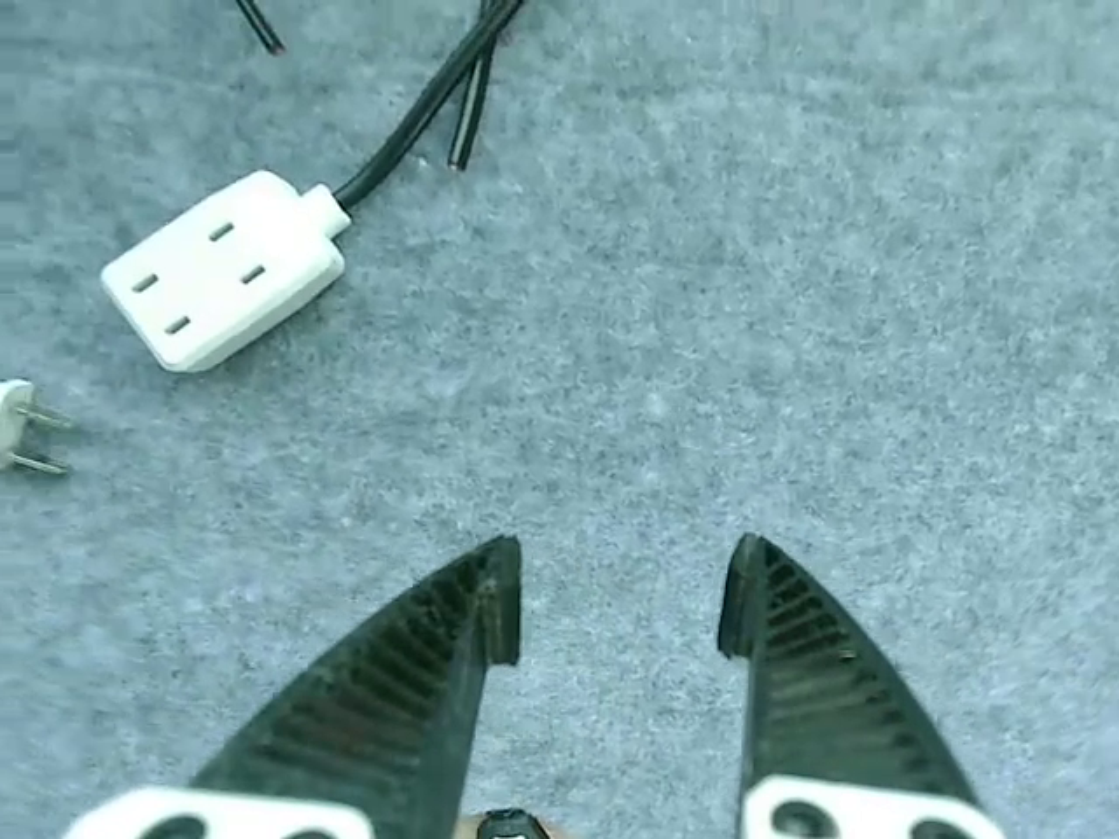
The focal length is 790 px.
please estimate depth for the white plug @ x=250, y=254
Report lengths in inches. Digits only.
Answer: 7.4
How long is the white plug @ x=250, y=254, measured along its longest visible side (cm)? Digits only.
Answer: 5.6
